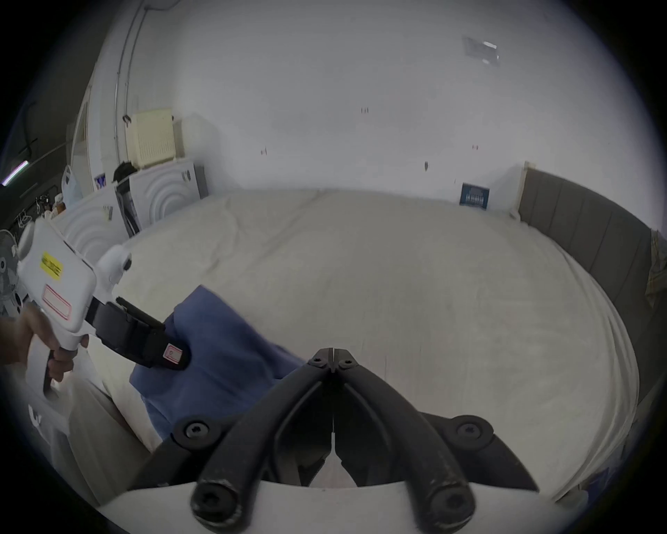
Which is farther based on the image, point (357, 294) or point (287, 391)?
point (357, 294)

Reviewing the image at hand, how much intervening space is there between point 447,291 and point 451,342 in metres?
0.118

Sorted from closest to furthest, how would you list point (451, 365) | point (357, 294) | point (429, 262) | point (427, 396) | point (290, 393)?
point (290, 393), point (427, 396), point (451, 365), point (357, 294), point (429, 262)

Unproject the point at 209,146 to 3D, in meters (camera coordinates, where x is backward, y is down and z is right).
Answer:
(-1.143, -0.930, -0.957)

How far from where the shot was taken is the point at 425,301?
32.0 cm

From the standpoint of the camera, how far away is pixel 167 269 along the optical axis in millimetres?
414

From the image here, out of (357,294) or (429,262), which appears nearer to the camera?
(357,294)

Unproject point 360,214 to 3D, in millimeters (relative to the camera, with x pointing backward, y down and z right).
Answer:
(-672, -184, 94)

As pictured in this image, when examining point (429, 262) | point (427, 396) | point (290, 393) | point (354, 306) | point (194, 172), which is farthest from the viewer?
point (194, 172)

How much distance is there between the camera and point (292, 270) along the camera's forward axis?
40.4cm

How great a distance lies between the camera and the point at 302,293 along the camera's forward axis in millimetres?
349

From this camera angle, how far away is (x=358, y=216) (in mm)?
651

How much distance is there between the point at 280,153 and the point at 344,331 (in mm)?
1178

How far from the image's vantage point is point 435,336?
0.854ft

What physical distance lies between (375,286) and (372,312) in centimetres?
6.4

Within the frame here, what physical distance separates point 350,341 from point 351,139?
1041 mm

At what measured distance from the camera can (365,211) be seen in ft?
2.300

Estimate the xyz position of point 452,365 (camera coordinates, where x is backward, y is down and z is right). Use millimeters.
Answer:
(-218, 135, 164)

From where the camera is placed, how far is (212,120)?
1014 mm

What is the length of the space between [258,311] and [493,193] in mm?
1265

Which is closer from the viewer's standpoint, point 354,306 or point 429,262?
point 354,306

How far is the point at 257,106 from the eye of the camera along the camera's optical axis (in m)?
0.921

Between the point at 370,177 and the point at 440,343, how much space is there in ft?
3.231
